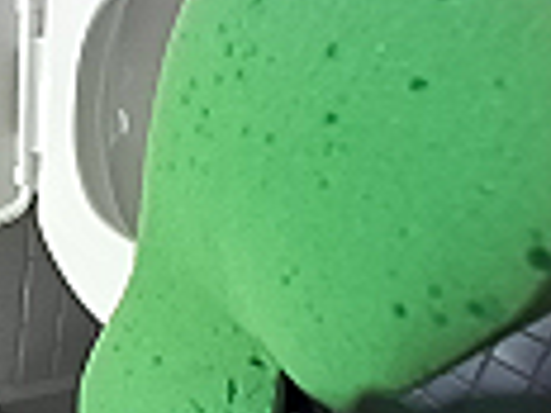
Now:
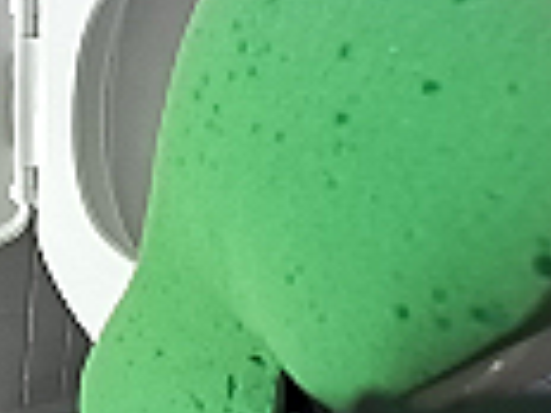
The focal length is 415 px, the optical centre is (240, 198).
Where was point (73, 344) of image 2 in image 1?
[68, 324]
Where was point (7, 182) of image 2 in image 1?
[11, 165]
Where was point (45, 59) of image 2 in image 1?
[49, 56]
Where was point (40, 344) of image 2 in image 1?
[33, 322]
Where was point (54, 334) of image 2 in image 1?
[50, 313]
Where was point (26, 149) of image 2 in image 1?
[30, 136]
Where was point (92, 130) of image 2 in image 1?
[91, 122]
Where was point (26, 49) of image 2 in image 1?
[31, 48]
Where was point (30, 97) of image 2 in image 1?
[34, 90]
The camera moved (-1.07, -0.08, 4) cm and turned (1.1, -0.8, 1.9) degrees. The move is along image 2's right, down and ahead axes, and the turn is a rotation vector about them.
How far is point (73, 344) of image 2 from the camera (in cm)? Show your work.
Match in image 1: (68, 324)
Lens distortion: small
Without the rotation = (68, 324) rotated by (-1.1, 0.8, -1.9) degrees = (78, 338)
Parallax in y = 338 - 344 = -6 px, too small to triangulate
Depth ≈ 90.1 cm
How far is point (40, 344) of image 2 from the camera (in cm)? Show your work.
Match in image 1: (33, 322)
Lens distortion: small
Without the rotation = (33, 322) rotated by (-1.1, 0.8, -1.9) degrees = (43, 337)
Parallax in y = 337 - 344 = -7 px, too small to triangulate
Depth ≈ 84.5 cm
